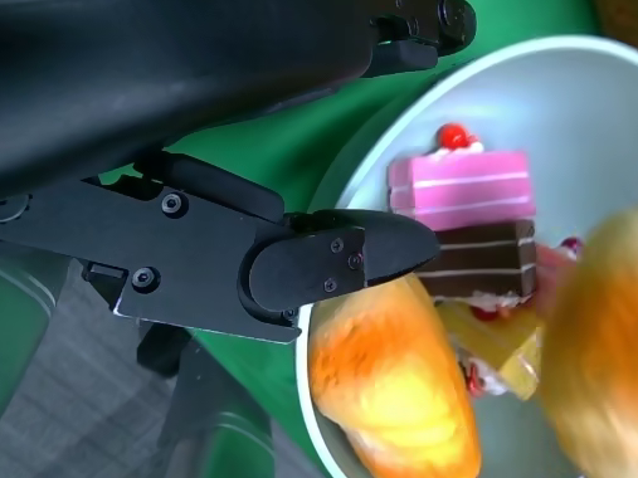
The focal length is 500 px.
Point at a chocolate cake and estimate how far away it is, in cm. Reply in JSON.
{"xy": [482, 261], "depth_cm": 22.4}
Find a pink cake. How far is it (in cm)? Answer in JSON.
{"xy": [463, 185], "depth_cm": 22.7}
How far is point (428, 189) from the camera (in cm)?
22.3
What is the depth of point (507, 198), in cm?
23.2
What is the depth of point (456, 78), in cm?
15.5
